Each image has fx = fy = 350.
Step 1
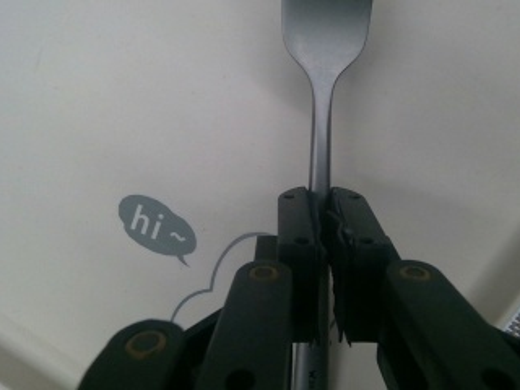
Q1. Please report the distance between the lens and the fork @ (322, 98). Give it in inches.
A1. 3.6

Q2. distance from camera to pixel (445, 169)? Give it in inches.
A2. 4.4

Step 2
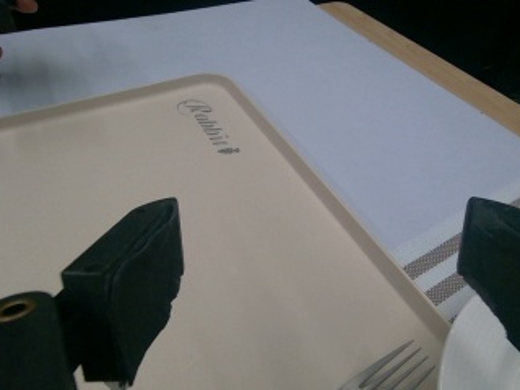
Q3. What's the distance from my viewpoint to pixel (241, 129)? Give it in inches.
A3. 13.9

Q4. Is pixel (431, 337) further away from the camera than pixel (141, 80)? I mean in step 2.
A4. No.

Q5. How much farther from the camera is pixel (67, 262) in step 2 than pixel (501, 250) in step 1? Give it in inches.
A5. 5.5

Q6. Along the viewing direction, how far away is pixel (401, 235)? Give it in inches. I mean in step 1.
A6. 4.6

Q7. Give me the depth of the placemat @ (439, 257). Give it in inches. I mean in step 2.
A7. 10.1

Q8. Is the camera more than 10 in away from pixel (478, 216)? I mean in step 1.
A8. No.

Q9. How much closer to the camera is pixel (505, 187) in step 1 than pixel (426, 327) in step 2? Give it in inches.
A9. 4.2

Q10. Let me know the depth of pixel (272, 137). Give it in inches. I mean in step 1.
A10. 4.8

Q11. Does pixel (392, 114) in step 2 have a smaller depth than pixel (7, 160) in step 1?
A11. No.

